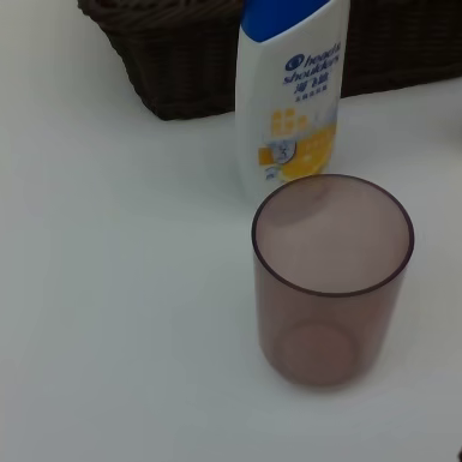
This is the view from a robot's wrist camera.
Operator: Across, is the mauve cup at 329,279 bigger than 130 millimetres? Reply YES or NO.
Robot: NO
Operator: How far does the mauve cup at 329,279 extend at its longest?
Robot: 110 millimetres
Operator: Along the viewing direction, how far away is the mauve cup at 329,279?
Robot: 368 millimetres
